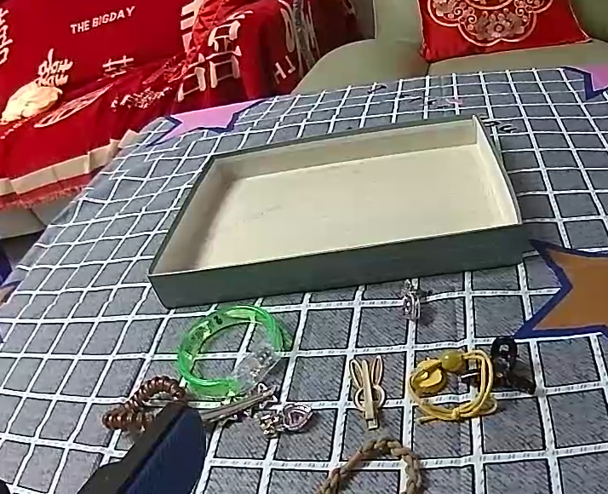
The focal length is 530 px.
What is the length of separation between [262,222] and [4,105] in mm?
2005

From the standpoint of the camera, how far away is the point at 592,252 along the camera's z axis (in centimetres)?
34.5

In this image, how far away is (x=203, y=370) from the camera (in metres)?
0.355

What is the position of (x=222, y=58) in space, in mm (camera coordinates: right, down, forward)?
(-199, -424, 1136)

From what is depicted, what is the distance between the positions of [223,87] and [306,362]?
961mm

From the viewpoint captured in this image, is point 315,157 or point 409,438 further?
point 315,157

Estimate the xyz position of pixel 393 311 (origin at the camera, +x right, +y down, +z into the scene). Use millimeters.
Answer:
(61, 44, 352)

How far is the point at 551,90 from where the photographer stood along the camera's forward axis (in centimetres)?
60.7

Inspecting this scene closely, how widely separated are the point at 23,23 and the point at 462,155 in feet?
6.896

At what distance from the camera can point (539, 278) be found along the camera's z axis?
338 mm

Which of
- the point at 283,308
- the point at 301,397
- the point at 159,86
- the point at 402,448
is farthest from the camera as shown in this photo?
the point at 159,86

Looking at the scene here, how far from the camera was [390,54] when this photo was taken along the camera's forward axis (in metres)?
1.090

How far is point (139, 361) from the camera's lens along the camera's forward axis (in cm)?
37.8

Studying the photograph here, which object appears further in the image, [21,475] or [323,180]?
[323,180]

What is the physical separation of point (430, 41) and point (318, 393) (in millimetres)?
1065

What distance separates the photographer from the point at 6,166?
58.72 inches

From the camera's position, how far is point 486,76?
26.88 inches

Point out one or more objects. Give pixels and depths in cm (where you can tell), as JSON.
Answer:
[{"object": "empty tray", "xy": [345, 267], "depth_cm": 37.3}, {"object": "braided bracelet", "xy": [370, 485]}]
